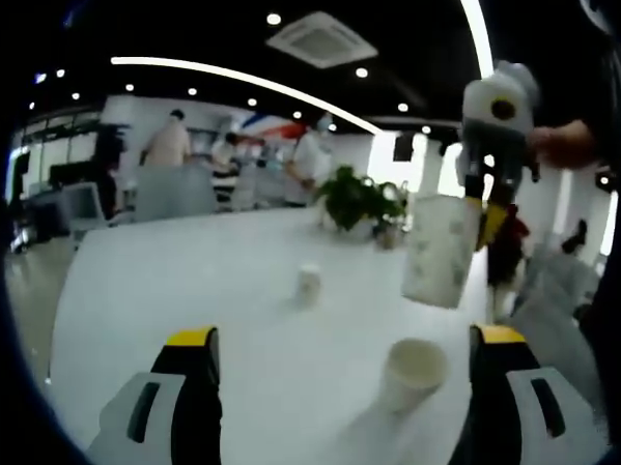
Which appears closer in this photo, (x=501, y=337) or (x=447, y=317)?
(x=501, y=337)

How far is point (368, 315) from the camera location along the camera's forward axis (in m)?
0.426

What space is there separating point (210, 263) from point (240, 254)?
0.352 ft

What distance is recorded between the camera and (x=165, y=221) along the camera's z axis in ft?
2.871

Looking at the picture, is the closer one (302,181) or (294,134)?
(302,181)

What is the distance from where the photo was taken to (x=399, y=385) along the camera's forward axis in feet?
0.546

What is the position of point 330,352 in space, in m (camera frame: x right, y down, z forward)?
(0.027, 0.194, 0.318)

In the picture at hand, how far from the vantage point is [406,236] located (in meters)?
0.912

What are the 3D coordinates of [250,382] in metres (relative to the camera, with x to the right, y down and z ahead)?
(-0.089, 0.202, 0.242)

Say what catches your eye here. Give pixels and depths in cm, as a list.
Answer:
- white table (192, 281): 46.5 cm
- open-mouthed cup (415, 372): 17.1 cm
- potted plant (363, 200): 81.0 cm

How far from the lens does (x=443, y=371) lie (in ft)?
0.543

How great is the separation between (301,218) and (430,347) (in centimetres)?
107.1

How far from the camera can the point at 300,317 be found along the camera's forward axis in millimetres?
404

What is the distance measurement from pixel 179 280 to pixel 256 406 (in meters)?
0.364

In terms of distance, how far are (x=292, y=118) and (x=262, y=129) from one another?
1059 millimetres

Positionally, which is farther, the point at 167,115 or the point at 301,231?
the point at 167,115

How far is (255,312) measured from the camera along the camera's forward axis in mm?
402

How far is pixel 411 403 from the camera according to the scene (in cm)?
17.2
